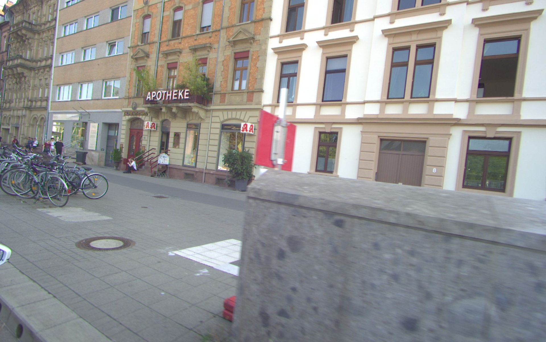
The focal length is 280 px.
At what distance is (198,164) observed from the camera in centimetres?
1758

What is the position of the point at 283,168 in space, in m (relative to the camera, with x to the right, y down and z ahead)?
(0.08, -0.09, 2.51)

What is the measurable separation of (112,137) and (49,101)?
11534 millimetres

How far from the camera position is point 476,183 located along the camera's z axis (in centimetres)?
1051

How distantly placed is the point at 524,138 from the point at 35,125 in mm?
41514

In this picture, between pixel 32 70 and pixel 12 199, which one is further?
pixel 32 70

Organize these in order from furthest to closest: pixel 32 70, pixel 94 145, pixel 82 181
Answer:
pixel 32 70 → pixel 94 145 → pixel 82 181

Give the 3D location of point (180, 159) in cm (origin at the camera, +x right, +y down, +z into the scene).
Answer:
(-615, -119, 1846)

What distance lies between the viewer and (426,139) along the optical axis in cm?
1115

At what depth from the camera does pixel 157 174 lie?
18.1m

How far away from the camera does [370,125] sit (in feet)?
40.0

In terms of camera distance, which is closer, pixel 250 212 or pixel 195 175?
pixel 250 212

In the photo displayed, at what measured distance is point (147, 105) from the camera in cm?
1869

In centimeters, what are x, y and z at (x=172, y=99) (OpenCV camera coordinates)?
(-636, -474, 1749)

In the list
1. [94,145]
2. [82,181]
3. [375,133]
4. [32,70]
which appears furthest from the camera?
[32,70]

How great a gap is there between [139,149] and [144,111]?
2869mm

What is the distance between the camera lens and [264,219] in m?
8.08

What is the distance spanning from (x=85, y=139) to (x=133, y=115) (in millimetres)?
8028

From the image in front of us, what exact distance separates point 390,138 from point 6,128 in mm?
46522

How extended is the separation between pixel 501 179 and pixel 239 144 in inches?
525

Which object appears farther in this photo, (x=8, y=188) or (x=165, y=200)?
(x=165, y=200)

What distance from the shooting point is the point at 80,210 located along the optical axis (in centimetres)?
658

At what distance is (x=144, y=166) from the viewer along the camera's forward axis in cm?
2030
